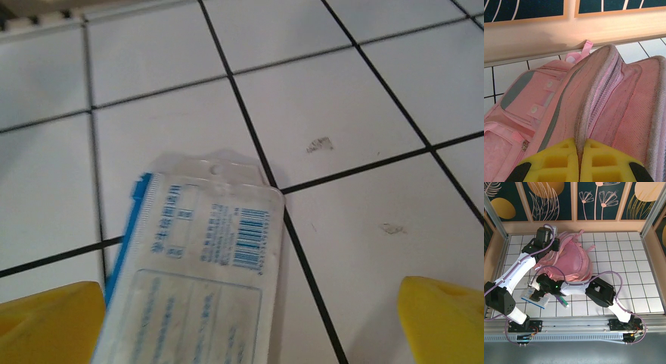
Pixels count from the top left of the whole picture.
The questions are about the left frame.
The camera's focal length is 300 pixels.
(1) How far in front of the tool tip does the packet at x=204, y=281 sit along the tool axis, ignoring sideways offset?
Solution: 4.5 cm
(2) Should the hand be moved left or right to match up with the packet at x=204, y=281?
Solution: left
